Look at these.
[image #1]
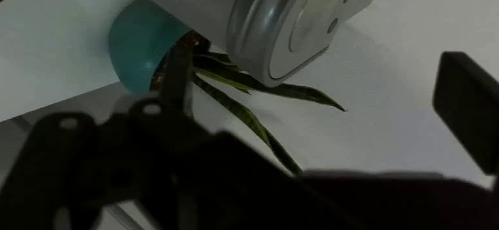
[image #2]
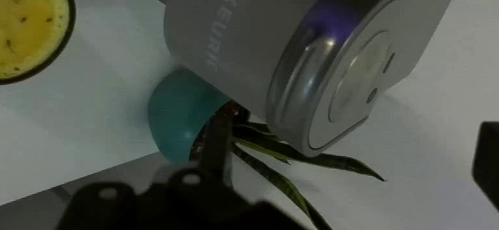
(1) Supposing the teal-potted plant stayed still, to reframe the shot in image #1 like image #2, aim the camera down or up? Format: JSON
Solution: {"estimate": "up"}
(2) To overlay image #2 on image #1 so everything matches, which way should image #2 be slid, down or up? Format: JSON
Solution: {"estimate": "up"}
